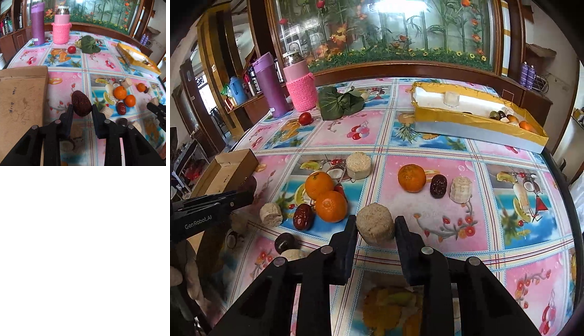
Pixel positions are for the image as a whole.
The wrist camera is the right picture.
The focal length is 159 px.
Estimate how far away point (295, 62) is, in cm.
28.9
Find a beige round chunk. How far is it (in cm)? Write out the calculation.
Location: (376, 223)
Edges: (359, 232), (392, 217)
Span in the image = sqrt((392 - 359)^2 + (232 - 217)^2) = 36 px
Real span ≈ 2.4 cm
Distance = focal length * real span / span in the image = 159 * 2.4 / 36 = 10.6 cm
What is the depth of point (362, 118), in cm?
30.7
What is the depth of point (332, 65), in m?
1.03
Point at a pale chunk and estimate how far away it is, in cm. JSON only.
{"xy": [461, 190], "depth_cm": 14.8}
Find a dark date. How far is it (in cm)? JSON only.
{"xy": [439, 186], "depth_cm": 16.4}
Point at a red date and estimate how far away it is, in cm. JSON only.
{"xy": [303, 216], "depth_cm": 15.5}
